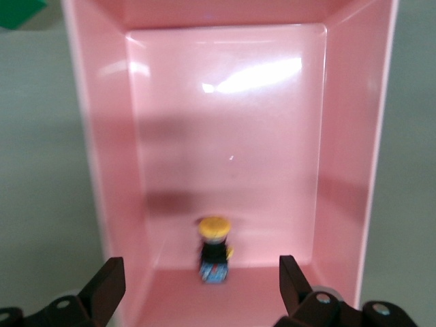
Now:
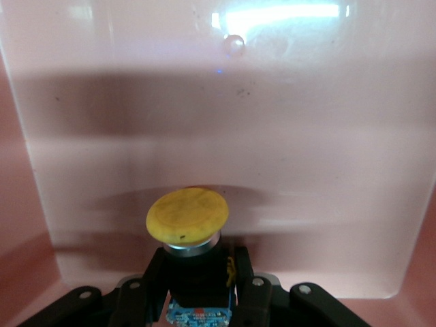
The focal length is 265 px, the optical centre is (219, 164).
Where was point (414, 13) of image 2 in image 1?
[290, 149]
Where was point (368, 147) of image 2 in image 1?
[284, 196]
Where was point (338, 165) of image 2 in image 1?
[273, 204]
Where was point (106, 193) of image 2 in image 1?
[175, 224]
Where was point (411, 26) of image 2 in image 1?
[290, 153]
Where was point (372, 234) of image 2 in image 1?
[294, 232]
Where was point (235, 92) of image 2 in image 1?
[228, 179]
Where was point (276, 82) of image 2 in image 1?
[244, 174]
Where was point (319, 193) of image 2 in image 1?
[267, 216]
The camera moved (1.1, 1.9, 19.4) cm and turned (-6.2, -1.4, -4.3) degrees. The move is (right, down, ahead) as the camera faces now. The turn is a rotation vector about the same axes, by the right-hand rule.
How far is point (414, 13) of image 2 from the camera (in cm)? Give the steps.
Same point in image 1: (290, 149)
Lens distortion: small
With the camera's turn undone = (290, 149) rotated by (6.2, 1.4, 4.3) degrees = (300, 126)
Parallax in x = 300 - 414 = -114 px
Pixels from centre = 300 - 219 = 81 px
Depth = (focal length · move right - pixels from centre · move ahead) / parallax = (265 · 1.1 - 81 · 19.4) / (-114) = (291.5 - 1571.4) / (-114) = -1279.9 / (-114) = 11.2 cm
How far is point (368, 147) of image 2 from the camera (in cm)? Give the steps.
Same point in image 1: (284, 196)
Lens distortion: small
With the camera's turn undone = (284, 196) rotated by (6.2, 1.4, 4.3) degrees = (289, 172)
Parallax in x = 289 - 368 = -79 px
Pixels from centre = 289 - 219 = 70 px
Depth = (focal length · move right - pixels from centre · move ahead) / parallax = (265 · 1.1 - 70 · 19.4) / (-79) = (291.5 - 1358) / (-79) = -1066.5 / (-79) = 13.5 cm
